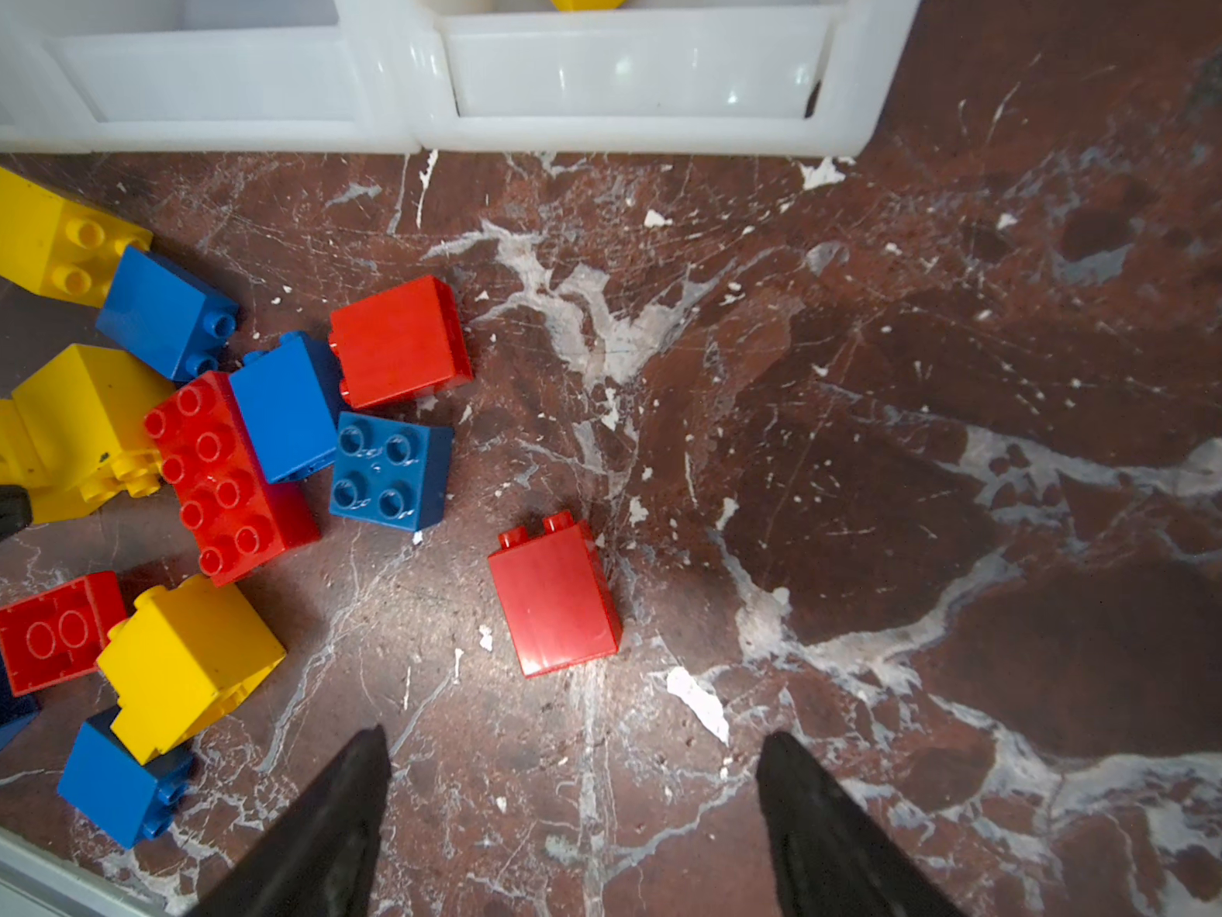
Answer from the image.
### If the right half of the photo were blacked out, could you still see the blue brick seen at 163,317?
yes

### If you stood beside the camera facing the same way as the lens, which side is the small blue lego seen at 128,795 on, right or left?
left

